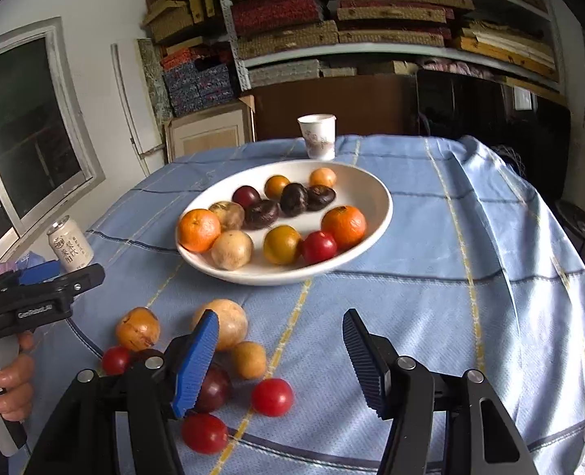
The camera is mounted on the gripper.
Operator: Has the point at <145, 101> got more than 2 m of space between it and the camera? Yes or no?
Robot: no
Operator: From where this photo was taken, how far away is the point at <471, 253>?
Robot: It's roughly 0.221 m from the lens.
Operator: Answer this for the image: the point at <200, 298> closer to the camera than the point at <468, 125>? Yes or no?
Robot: yes
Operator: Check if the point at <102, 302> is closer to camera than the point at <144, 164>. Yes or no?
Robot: yes
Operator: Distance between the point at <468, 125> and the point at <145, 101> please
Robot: About 1.854 m.
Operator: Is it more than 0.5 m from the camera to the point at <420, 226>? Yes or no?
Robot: no
